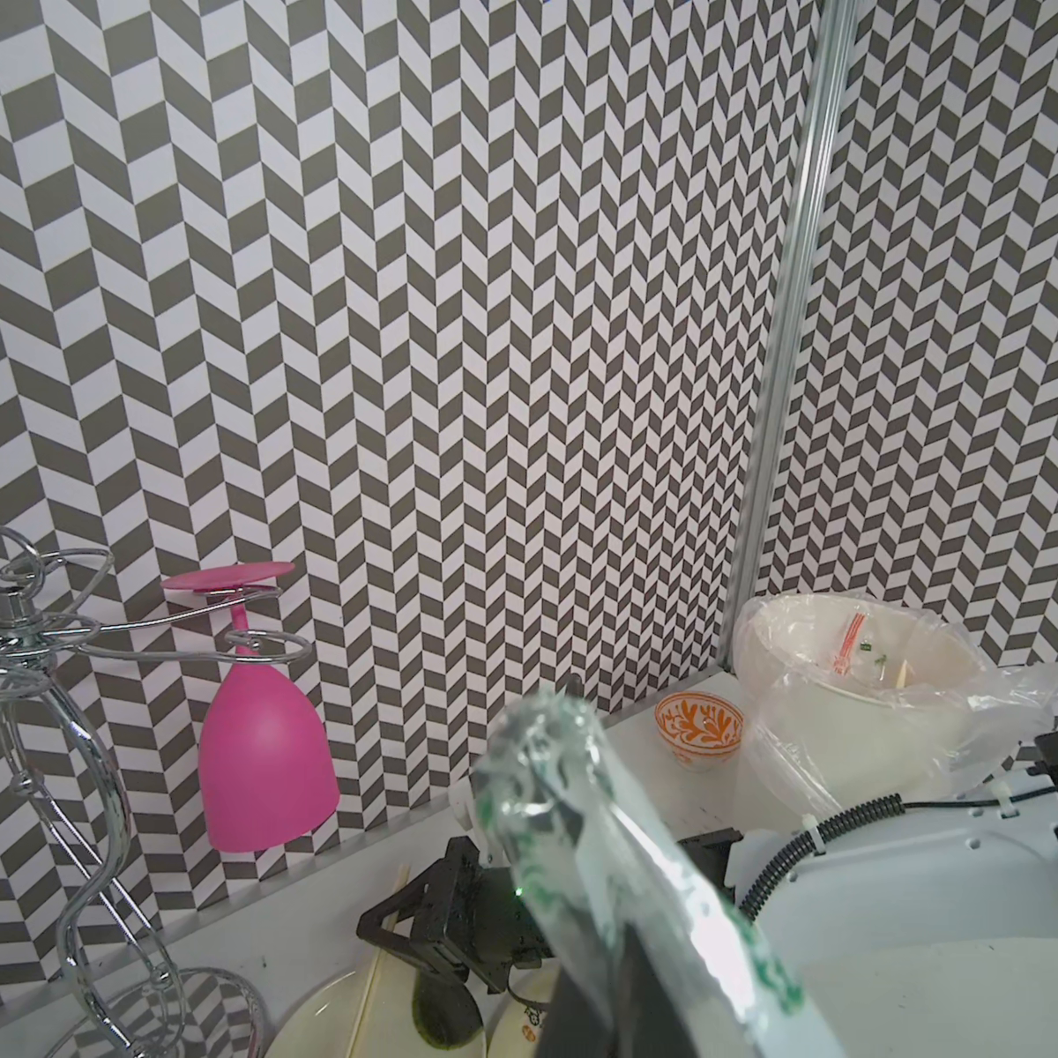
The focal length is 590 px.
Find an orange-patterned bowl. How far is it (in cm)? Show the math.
Location: (700, 721)
Edges: (684, 691), (720, 763)
Span in the image = sqrt((720 - 684)^2 + (763 - 691)^2) = 80 px
Real span: about 9.7 cm
Depth = focal length * real span / span in the image = 590 * 9.7 / 80 = 71.5 cm
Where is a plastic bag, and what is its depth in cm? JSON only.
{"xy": [882, 711], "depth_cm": 42.1}
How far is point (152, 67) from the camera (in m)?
0.343
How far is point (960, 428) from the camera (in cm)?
65.0
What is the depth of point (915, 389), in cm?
67.4
